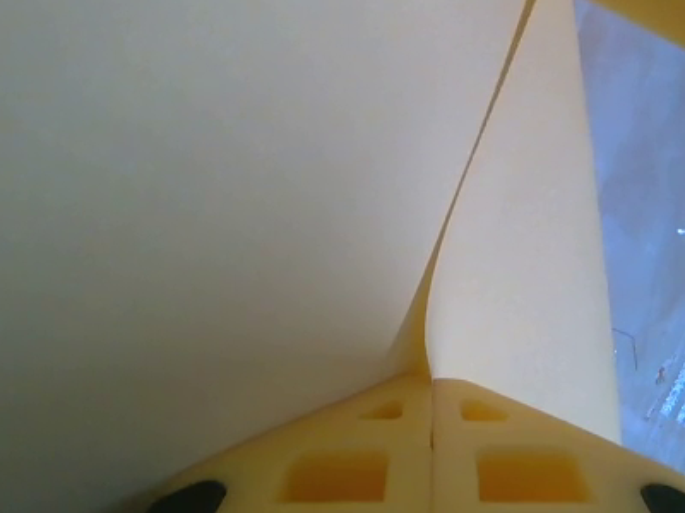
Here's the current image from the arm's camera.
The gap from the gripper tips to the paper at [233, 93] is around 56 mm.
